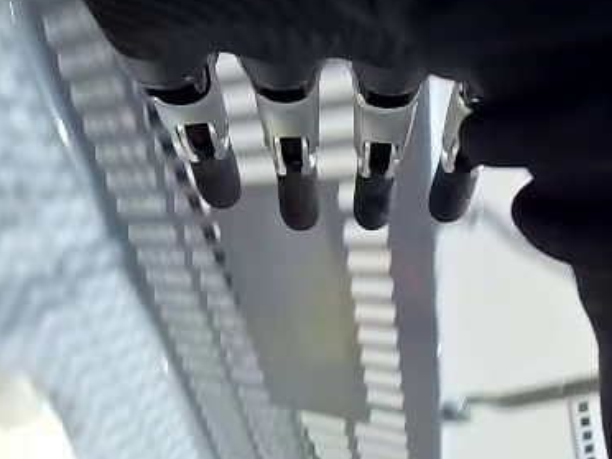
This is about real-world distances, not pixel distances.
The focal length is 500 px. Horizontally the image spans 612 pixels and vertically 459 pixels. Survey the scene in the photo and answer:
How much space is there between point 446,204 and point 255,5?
11.1 cm

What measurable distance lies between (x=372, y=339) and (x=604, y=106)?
0.762ft

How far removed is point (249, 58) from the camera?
0.109 m

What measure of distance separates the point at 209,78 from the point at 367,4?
3.46 inches

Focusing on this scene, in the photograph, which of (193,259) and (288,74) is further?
(193,259)

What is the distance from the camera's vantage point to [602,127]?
59 millimetres

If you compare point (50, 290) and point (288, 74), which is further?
point (50, 290)

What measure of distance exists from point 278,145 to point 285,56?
0.216ft

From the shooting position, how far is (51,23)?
0.309 meters

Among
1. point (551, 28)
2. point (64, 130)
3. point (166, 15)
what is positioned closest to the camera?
point (551, 28)

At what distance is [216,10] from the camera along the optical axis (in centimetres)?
8.7

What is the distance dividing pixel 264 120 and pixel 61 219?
0.194 metres

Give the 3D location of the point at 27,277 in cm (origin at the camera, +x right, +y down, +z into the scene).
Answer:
(-14.0, 2.6, 28.2)

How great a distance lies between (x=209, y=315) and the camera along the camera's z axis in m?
0.312

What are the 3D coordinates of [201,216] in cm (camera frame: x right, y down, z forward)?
(-5.7, -0.6, 29.5)

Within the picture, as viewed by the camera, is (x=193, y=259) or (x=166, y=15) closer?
(x=166, y=15)

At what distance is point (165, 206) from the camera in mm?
302

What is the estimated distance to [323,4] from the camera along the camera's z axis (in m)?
0.078

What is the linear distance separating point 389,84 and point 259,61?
0.096 ft

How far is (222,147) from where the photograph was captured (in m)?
0.185

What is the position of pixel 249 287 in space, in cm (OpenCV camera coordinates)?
(-3.2, 3.4, 29.5)

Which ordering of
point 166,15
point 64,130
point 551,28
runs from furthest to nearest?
point 64,130, point 166,15, point 551,28

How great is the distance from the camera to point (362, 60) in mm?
93
